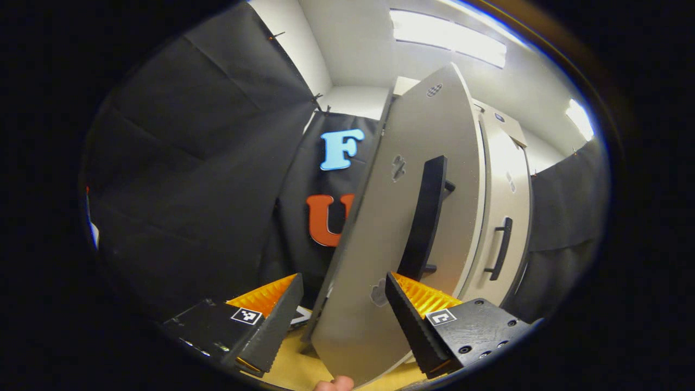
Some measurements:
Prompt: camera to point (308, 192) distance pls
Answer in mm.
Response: 951

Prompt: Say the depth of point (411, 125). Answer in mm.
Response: 302

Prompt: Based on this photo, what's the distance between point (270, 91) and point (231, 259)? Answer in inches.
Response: 37.8

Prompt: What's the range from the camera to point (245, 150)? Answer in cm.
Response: 66.2

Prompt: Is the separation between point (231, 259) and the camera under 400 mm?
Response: no

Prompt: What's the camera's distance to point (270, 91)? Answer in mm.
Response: 669

